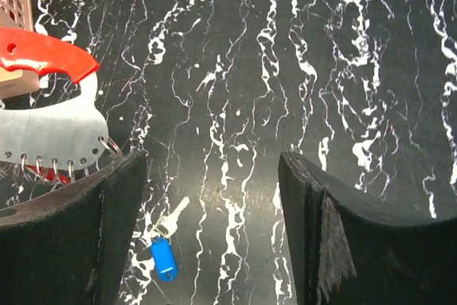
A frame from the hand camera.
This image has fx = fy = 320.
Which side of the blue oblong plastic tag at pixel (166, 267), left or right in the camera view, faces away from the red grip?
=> right
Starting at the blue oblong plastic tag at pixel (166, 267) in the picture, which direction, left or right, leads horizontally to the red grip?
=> left
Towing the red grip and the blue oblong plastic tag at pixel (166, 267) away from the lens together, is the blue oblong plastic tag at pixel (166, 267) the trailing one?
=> no
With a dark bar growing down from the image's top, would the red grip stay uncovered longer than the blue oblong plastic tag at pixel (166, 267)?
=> no
